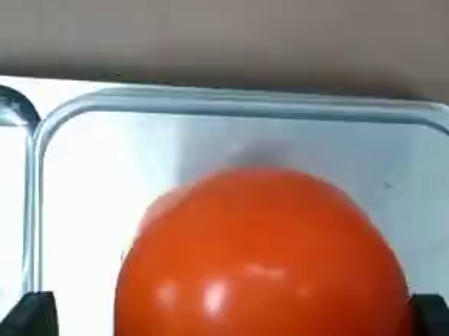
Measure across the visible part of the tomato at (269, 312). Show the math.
Actual size ≈ 6.6 cm
Edges: (113, 312), (414, 312)
Apparent size = 414 − 113 = 301 px
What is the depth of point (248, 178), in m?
0.140
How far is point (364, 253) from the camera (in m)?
0.128
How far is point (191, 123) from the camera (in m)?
0.193
